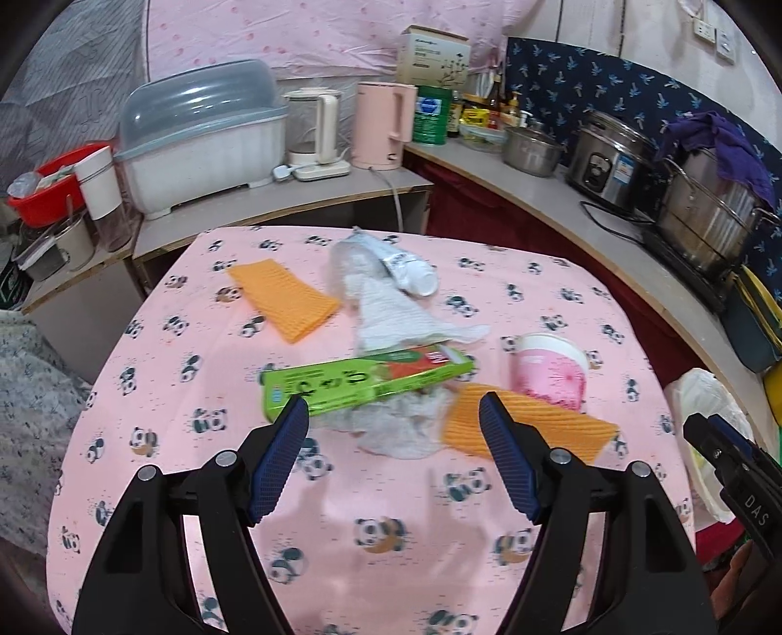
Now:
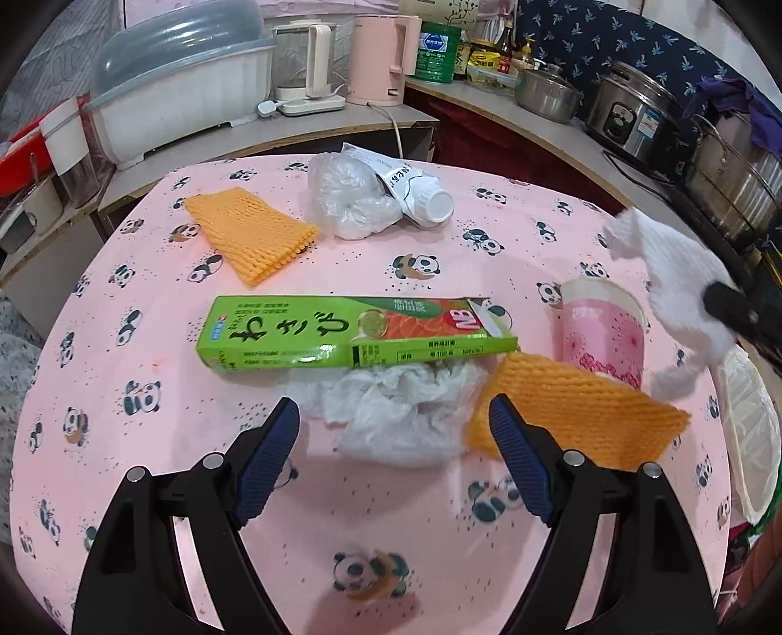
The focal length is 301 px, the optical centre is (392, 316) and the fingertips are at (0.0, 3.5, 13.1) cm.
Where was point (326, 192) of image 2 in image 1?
[344, 275]
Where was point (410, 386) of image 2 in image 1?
[405, 406]
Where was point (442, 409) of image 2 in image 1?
[426, 421]
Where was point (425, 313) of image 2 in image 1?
[411, 359]
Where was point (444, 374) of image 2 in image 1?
[426, 397]
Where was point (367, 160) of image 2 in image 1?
[373, 248]
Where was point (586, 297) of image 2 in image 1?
[532, 348]
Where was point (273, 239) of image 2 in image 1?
[305, 308]
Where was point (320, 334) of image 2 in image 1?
[350, 384]
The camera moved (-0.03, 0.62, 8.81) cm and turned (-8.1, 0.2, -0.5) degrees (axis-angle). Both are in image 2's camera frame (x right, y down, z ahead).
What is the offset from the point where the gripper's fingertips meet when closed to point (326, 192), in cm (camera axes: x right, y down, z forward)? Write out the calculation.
In image 1: (344, 275)
Lens distortion: too large to triangulate
Depth ≈ 19.9 cm
Right of the camera ≈ -4.7 cm
Down from the camera ≈ -8.9 cm
From the fingertips = (right, down, depth) - fingertips = (-4.7, -8.9, 19.9) - (0.0, 3.5, 13.1) = (-4.7, -12.4, 6.8) cm
Would the fingertips close on that exact spot? no
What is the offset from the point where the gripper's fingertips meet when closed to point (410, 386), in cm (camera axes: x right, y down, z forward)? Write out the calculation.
In image 1: (405, 406)
Lens distortion: too large to triangulate
Depth ≈ 14.1 cm
Right of the camera = (x - centre x) · depth / focal length = (410 - 392) · 14.1 / 301 = 0.8 cm
Down from the camera = (y - centre y) · depth / focal length = (386 - 316) · 14.1 / 301 = 3.3 cm
From the fingertips = (right, down, depth) - fingertips = (0.8, 3.3, 14.1) - (0.0, 3.5, 13.1) = (0.8, -0.2, 1.0) cm
Would the fingertips close on that exact spot? maybe
